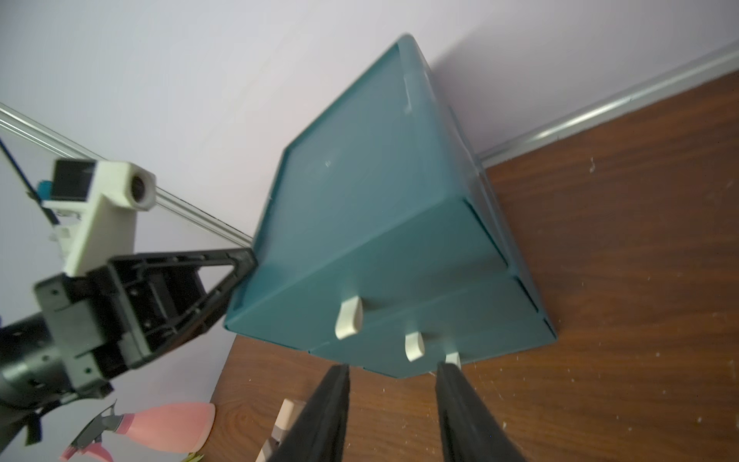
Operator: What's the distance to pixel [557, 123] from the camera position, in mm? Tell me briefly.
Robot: In this image, the depth of pixel [557, 123] is roughly 349 mm.
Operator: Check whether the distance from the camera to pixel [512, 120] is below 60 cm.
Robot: yes
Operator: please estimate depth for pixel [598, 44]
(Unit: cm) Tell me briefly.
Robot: From the viewpoint of this photo, pixel [598, 44] is 28.6 cm away.
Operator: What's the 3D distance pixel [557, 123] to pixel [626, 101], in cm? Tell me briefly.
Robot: The direct distance between pixel [557, 123] and pixel [626, 101] works out to 6.8 cm.
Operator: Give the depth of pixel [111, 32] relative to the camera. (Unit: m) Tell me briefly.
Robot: Measured from the camera, pixel [111, 32] is 0.373 m away.
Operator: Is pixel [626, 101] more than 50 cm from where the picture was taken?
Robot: no
